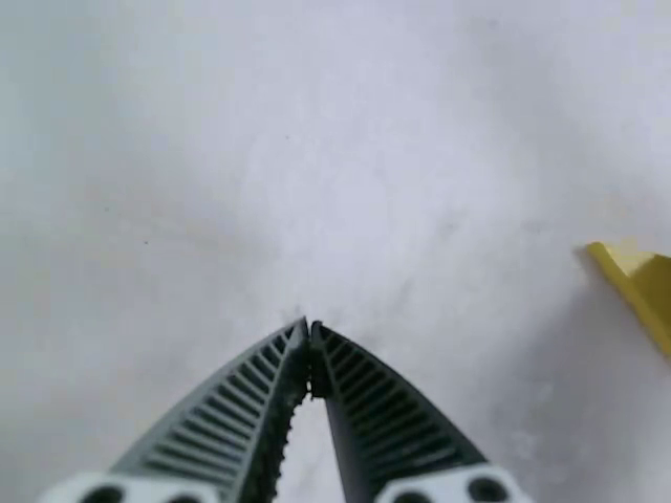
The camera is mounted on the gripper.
Let me know the depth of the spot at (336, 16). Report lengths in inches. No need to be exact.
=> 8
how far away is the spot at (632, 424) from the spot at (336, 16)
Report lengths in inches. No need to be exact.
=> 8
Depth to the spot at (668, 212), please. Report lengths in inches. No need to be exact.
=> 7
Estimate how far from the lens the spot at (657, 133) is. Report lengths in inches. No need to be exact.
=> 7
Is the camera more than 9.6 in away from the spot at (289, 379)? (Y/N)
=> N
Say the depth of the spot at (632, 424). Report lengths in inches. No need to be exact.
=> 7
does the camera sit more than 20 in from the spot at (213, 48)
(Y/N)
=> N
Camera distance of the spot at (423, 23) in inches? No need to be exact.
=> 8
